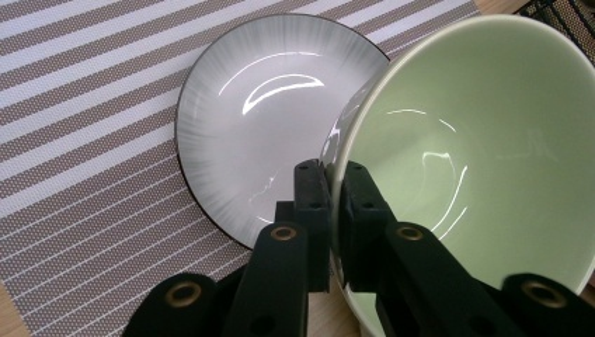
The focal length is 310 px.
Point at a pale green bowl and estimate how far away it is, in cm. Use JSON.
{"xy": [468, 129], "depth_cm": 17.3}
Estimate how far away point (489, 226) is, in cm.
17.4
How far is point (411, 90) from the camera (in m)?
0.16
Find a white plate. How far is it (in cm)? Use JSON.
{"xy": [278, 76], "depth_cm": 24.3}
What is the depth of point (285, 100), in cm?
24.3
